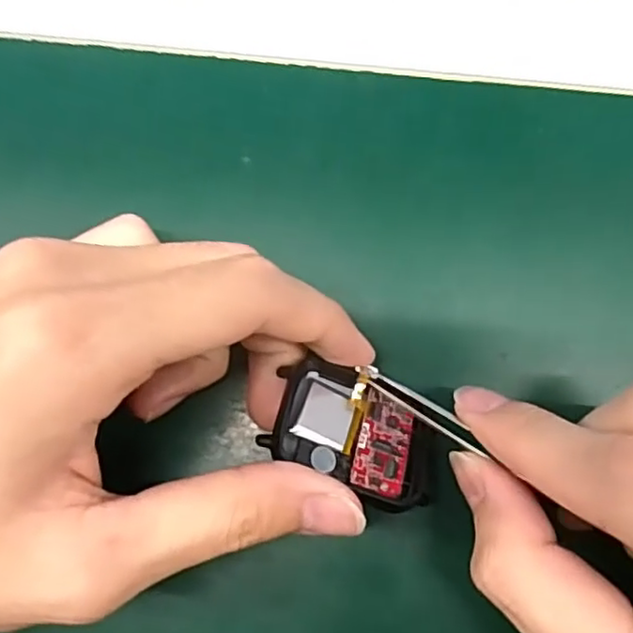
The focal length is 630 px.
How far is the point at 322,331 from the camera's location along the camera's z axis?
0.541ft

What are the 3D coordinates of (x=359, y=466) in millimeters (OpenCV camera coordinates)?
(12, 41, 172)

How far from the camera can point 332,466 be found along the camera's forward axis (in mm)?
167

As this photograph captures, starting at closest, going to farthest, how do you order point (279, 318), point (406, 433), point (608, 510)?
point (608, 510)
point (279, 318)
point (406, 433)

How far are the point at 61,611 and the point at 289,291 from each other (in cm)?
8.7

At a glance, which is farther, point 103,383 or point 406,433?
point 406,433

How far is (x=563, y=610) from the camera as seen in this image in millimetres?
138

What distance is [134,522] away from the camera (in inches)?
5.68

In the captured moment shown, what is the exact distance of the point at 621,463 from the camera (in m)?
0.128

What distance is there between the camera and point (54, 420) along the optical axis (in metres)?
0.128

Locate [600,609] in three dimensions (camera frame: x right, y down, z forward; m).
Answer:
(0.062, 0.064, 0.137)

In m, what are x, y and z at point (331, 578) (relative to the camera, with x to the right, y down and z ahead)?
(0.005, 0.077, 0.187)

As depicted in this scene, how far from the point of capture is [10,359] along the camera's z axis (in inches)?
4.86

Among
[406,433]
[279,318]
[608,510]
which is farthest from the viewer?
[406,433]

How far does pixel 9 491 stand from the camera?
0.435 ft

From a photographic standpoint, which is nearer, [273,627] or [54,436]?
[54,436]

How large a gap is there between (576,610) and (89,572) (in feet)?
0.347

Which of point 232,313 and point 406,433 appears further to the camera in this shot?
point 406,433

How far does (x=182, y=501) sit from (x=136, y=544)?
0.014 m

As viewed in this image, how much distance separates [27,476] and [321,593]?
9.5 centimetres

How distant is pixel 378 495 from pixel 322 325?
0.160 feet

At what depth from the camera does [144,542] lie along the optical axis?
14.3cm
